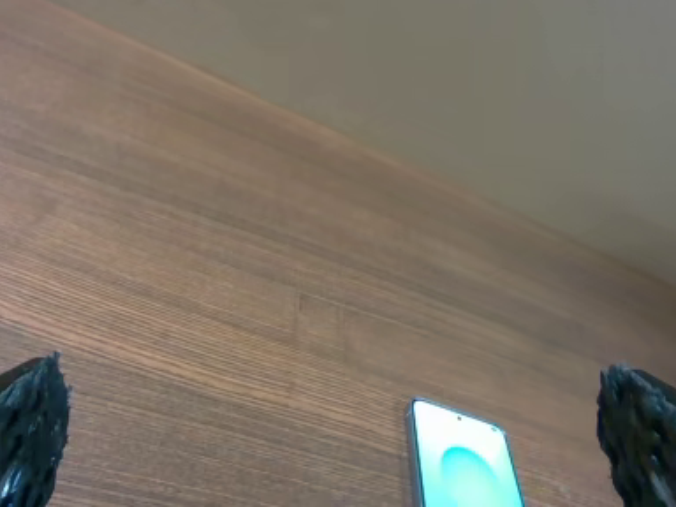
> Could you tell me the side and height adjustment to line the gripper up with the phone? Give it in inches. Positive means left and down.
(-2.6, +8.3)
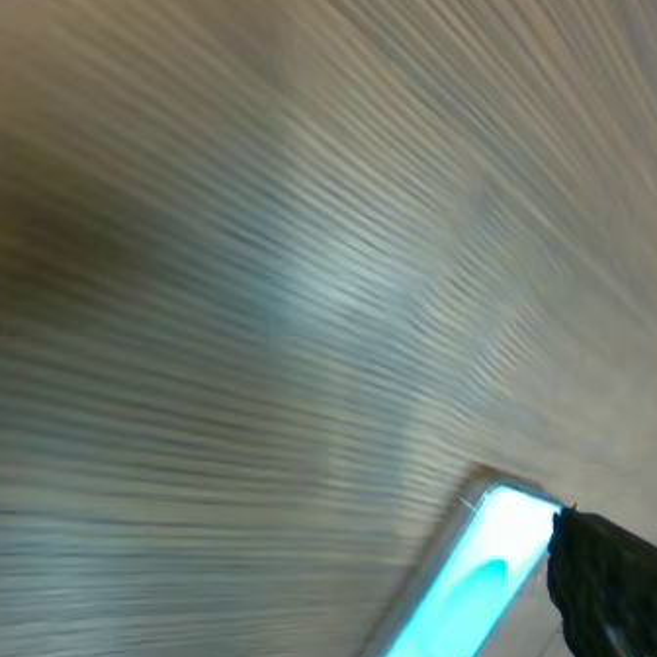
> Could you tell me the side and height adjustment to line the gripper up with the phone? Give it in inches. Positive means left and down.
(-2.8, +3.4)
